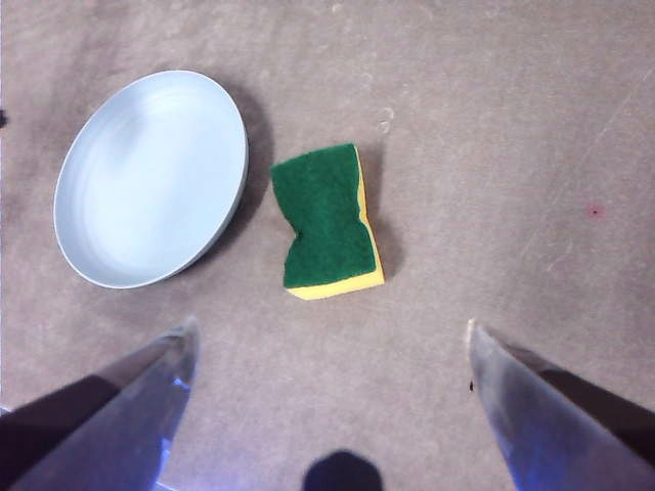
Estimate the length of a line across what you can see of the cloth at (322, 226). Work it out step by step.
Physical size ≈ 10.6 cm
Opposite edges: (307, 152), (337, 294)
Apparent size = √((337 − 307)² + (294 − 152)²) = 145 px
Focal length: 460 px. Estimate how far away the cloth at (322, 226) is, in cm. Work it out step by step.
Distance = focal length × physical size / apparent size = 460 × 10.6 / 145 = 33.6 cm
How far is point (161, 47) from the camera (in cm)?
47.6
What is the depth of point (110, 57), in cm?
49.9
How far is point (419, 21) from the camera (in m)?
0.377
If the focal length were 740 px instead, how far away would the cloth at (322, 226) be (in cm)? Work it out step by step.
Distance = focal length × physical size / apparent size = 740 × 10.6 / 145 = 54.1 cm
